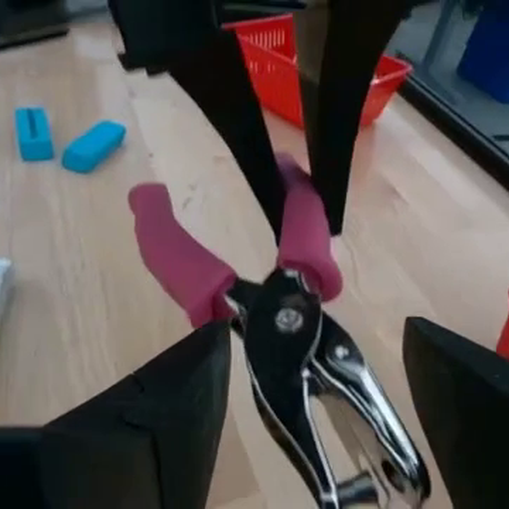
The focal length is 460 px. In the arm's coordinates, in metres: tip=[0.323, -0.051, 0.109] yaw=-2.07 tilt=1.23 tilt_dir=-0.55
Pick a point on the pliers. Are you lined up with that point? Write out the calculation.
Pliers: at (303, 354)
Going straight down, the gripper lands at: (317, 336)
Error right in the image ~ -0.004 m
Error up in the image ~ -0.007 m
Image right, in the arm's axes = (cos(yaw), sin(yaw)) = (cos(-2.07), sin(-2.07)) = (-0.479, -0.878)
Image up, in the arm's axes = (-sin(yaw), cos(yaw)) = (0.878, -0.479)
Move = error right * image right + error up * image up = -0.004 * (-0.479, -0.878) + (-0.007) * (0.878, -0.479) = (-0.004, 0.007) m
New position = tip + move = (0.323, -0.051) + (-0.004, 0.007) = (0.319, -0.044) m
Length of the move = sqrt((-0.004)**2 + 0.007**2) = 0.008 m
Lined up (within 0.02 m)? 0.008 < 0.02, so yes
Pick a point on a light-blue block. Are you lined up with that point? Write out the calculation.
Light-blue block: at (33, 125)
Going straight down, the gripper lands at: (317, 336)
Error right in the image ~ -0.179 m
Error up in the image ~ 0.250 m
Image right, in the arm's axes = (cos(yaw), sin(yaw)) = (cos(-2.07), sin(-2.07)) = (-0.479, -0.878)
Image up, in the arm's axes = (-sin(yaw), cos(yaw)) = (0.878, -0.479)
Move = error right * image right + error up * image up = -0.179 * (-0.479, -0.878) + 0.250 * (0.878, -0.479) = (0.305, 0.037) m
New position = tip + move = (0.323, -0.051) + (0.305, 0.037) = (0.628, -0.014) m
Length of the move = sqrt(0.305**2 + 0.037**2) = 0.307 m
Lined up (within 0.02 m)? 0.307 >= 0.02, so no
